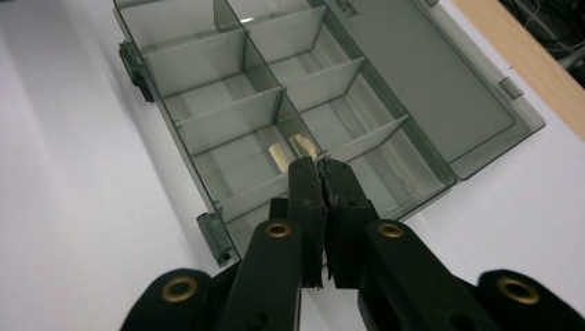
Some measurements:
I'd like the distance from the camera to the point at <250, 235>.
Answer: Around 18.0 cm
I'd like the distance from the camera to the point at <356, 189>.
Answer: Around 8.4 cm
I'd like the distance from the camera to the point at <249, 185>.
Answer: Around 19.2 cm
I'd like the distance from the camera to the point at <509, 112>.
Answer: Around 25.4 cm
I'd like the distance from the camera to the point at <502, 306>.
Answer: Around 5.3 cm
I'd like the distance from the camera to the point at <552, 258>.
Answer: Around 21.1 cm
